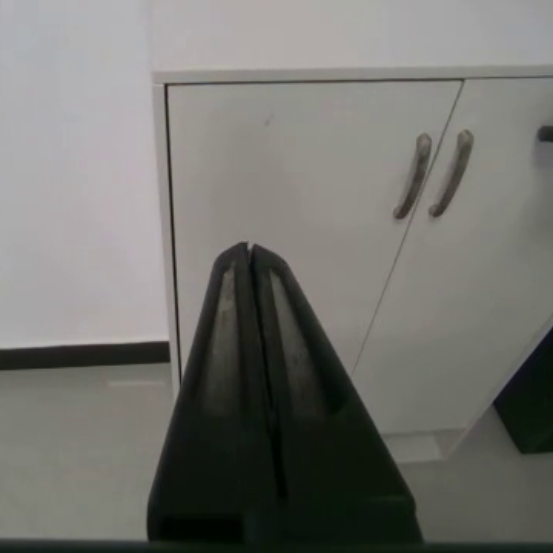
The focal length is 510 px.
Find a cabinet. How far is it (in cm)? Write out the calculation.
Location: (303, 200)
Edges: (166, 223), (407, 226)
Size in the image = √((407 - 166)² + (226 - 223)²) = 241 px
Real size ≈ 23.4 cm
Distance from the camera = focal length · real size / size in the image = 510 · 23.4 / 241 = 49.5 cm
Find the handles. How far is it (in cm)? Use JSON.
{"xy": [453, 174], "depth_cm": 44.3}
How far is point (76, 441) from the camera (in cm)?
92.9
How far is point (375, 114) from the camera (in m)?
0.400
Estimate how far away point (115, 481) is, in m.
0.885
